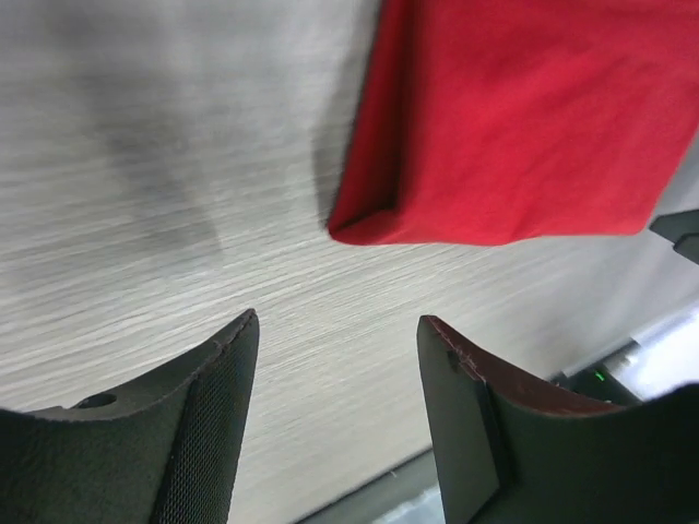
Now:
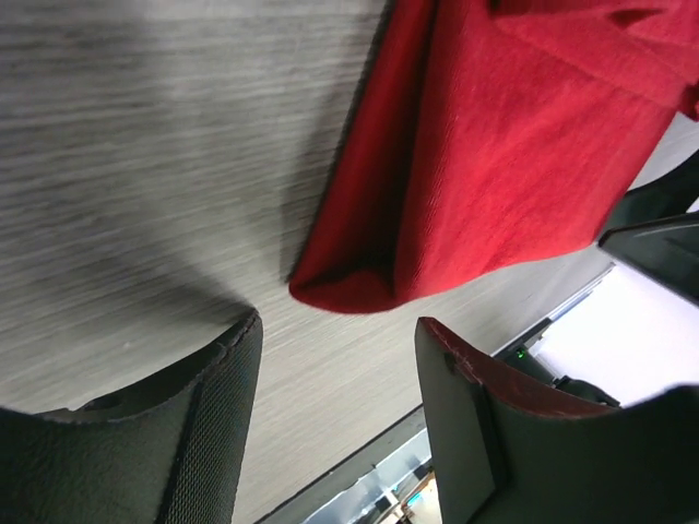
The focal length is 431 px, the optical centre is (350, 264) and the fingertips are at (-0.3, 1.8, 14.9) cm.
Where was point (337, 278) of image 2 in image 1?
[364, 217]
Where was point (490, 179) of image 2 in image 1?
[495, 135]
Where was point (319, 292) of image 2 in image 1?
[349, 230]
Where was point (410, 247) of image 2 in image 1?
[406, 175]
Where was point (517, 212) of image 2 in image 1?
[536, 175]
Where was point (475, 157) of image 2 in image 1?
[467, 107]
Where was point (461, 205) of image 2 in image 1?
[461, 151]
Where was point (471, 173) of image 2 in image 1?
[465, 120]
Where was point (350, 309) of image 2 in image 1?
[371, 240]
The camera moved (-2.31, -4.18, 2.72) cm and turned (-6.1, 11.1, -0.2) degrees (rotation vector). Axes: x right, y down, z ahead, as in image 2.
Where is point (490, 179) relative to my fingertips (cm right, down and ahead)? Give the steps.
Match in image 1: (495, 135)
Lens distortion: small
With the camera's turn undone = (495, 135) rotated by (6.1, -11.1, 0.2) degrees = (411, 91)
Parallax in y = 91 - 179 = -88 px
Pixels from centre = 91 - 264 = -173 px
Depth = (focal length × move down - pixels from centre × move ahead) / parallax = (431 × (-4.18) - (-173) × 2.72) / (-88) = (-1801.58 - (-470.56)) / (-88) = -1331.02 / (-88) = 15.1 cm
Right of the camera = (x - centre x) × depth / focal length = (490 - 350) × 15.1 / 431 = 4.9 cm
Down from the camera = (y - centre y) × depth / focal length = (179 - 264) × 15.1 / 431 = -3.0 cm
Offset = (right, down, depth) - fingertips = (4.9, -3.0, 15.1) - (-0.3, 1.8, 14.9) = (5.2, -4.8, 0.2) cm
Between the fingers? no
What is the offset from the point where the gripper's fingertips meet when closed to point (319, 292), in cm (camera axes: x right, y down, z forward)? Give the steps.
Match in image 1: (349, 230)
Lens distortion: small
With the camera's turn undone = (349, 230) rotated by (6.1, -11.1, 0.2) degrees = (264, 182)
Parallax in y = 182 - 292 = -110 px
Pixels from centre = 182 - 264 = -82 px
Depth = (focal length × move down - pixels from centre × move ahead) / parallax = (431 × (-4.18) - (-82) × 2.72) / (-110) = (-1801.58 - (-223.04)) / (-110) = -1578.54 / (-110) = 14.4 cm
Right of the camera = (x - centre x) × depth / focal length = (319 - 350) × 14.4 / 431 = -1.0 cm
Down from the camera = (y - centre y) × depth / focal length = (292 - 264) × 14.4 / 431 = 0.9 cm
Offset = (right, down, depth) - fingertips = (-1.0, 0.9, 14.4) - (-0.3, 1.8, 14.9) = (-0.7, -0.9, -0.5) cm
Between the fingers? yes
